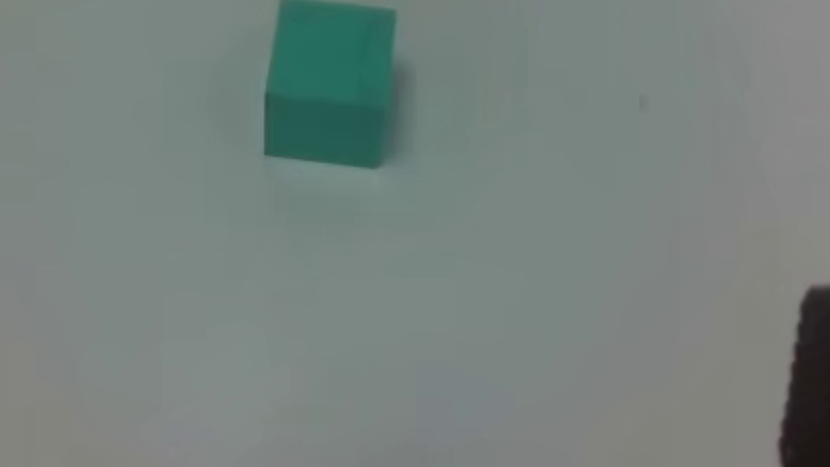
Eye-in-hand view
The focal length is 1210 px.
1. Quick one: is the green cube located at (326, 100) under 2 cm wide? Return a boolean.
false
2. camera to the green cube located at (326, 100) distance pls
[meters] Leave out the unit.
0.385
